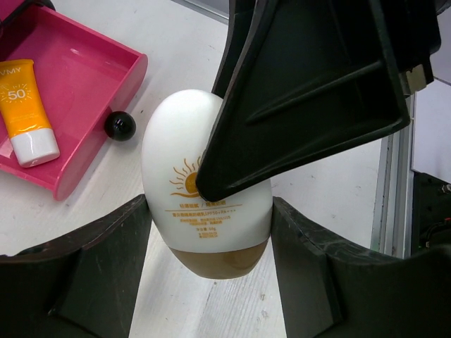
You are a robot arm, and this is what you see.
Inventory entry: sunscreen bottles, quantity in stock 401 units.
Operator: Please tell me the depth of the white cap seen at <36, 148> as seen from the camera. Use inches. No need to be exact. Leave out the unit.
Robot: 10
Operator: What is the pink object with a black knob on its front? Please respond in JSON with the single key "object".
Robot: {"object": "drawer"}
Operator: Does the black knob seen at <120, 127> fit in 0.5 inches of space side to side?
Robot: Nope
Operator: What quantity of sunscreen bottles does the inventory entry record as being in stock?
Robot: The inventory entry records 401 units in stock.
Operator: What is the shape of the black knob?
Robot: Round, like a ball.
Operator: depth of the white oval bottle seen at <190, 162>
Use inches. No need to be exact. Leave out the unit.
Robot: 5
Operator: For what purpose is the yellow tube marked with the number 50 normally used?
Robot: It is normally used to hold and dispense sunscreen for protecting the skin from the sun.
